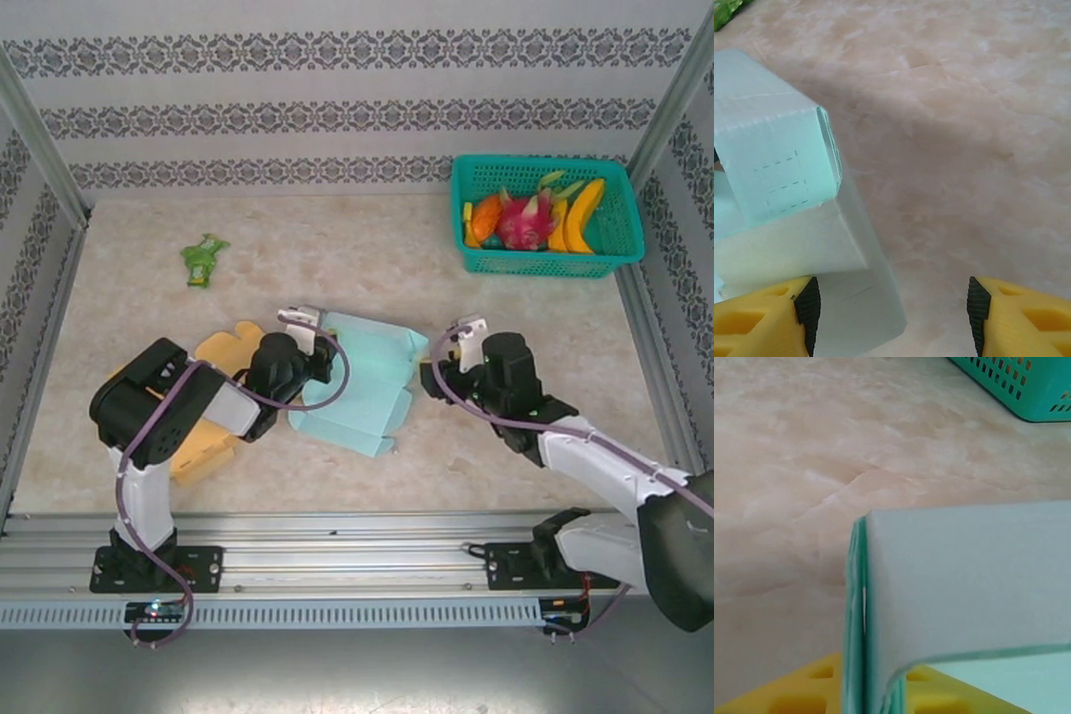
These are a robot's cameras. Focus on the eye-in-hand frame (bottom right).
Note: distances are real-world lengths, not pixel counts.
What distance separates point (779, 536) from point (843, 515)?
0.038 meters

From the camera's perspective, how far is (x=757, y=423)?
25.7 cm

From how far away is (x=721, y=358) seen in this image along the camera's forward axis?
12.17 inches

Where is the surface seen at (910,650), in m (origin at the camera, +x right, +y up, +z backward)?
(0.003, -0.018, -0.061)

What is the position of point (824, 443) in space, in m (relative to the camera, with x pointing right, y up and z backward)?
(-0.046, 0.061, -0.259)

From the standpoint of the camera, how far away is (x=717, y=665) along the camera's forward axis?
0.461ft

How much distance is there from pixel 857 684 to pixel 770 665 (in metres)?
0.084

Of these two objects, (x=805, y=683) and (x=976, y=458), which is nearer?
(x=805, y=683)

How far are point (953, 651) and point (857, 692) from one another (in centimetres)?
2.2

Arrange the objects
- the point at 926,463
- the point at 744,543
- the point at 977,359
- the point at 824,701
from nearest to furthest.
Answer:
the point at 824,701
the point at 744,543
the point at 926,463
the point at 977,359

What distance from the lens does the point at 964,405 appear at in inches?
14.06

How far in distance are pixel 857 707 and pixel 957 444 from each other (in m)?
0.262

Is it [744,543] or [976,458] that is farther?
[976,458]

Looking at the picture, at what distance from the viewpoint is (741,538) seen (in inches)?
7.28

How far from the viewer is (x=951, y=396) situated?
1.197 ft

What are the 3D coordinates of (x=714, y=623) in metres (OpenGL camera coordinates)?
(-0.071, -0.035, -0.151)

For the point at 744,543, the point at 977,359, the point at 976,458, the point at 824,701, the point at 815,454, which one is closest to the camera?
the point at 824,701

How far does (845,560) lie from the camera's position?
7.57 inches

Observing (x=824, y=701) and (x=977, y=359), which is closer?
(x=824, y=701)

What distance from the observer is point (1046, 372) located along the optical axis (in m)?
0.319

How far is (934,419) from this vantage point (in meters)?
0.323

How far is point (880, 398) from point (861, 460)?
9.6cm

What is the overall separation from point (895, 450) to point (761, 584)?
145mm
